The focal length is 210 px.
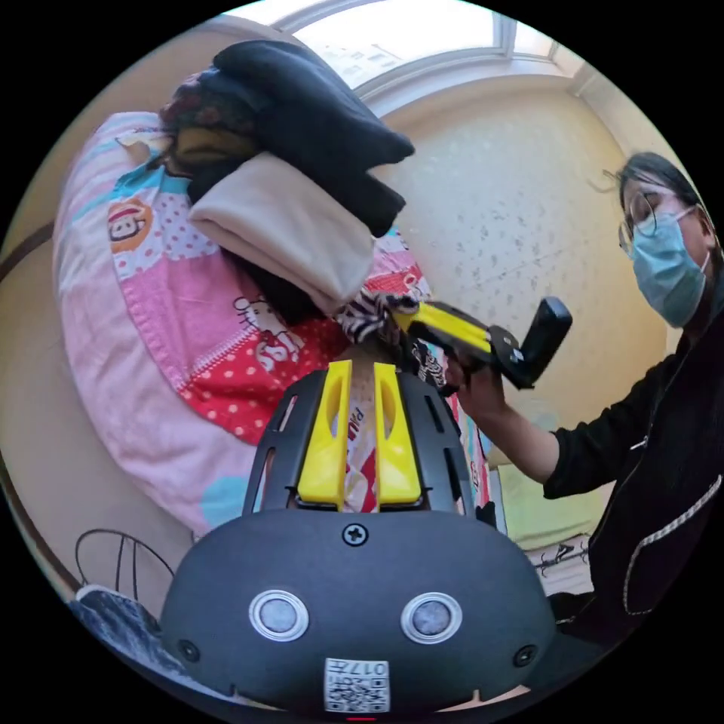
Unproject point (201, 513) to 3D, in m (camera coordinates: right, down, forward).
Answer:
(-0.151, 0.133, 0.137)

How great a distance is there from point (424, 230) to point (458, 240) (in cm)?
26.3

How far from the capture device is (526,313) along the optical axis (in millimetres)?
1367

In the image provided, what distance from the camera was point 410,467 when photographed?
7.1cm

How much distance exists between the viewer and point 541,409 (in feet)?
4.180

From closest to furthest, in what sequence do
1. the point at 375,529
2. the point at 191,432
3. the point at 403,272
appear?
1. the point at 375,529
2. the point at 191,432
3. the point at 403,272

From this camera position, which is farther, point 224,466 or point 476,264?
point 476,264

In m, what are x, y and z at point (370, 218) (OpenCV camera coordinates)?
(0.013, -0.277, 0.332)

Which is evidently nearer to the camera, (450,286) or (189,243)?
(189,243)

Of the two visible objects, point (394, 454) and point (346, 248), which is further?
point (346, 248)

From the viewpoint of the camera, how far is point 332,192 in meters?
0.270

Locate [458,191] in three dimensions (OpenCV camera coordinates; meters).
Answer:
(0.665, -1.258, 1.094)

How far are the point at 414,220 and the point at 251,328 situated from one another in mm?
1566

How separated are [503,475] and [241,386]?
283.5 cm

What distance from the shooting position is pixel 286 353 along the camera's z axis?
294mm

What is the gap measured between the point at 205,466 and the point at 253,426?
67 millimetres

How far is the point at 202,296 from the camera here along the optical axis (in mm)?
198

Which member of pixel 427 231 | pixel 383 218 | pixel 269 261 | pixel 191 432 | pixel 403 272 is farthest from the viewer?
pixel 427 231

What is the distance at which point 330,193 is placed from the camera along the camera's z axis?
268 mm

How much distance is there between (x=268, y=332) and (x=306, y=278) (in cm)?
9.2

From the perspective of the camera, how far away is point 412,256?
141.6cm

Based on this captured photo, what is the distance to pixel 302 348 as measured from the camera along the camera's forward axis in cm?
32.4

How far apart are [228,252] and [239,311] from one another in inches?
3.88
